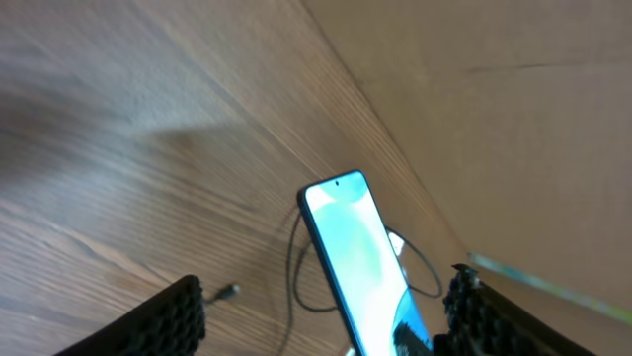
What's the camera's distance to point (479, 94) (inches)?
Roughly 15.6 in.
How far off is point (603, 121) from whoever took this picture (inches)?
Roughly 13.2 in.
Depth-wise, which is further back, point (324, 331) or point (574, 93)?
Point (324, 331).
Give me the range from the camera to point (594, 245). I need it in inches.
Roughly 21.7 in.
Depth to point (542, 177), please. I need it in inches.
Roughly 18.5 in.
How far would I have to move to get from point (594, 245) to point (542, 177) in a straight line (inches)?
Roughly 8.1 in.
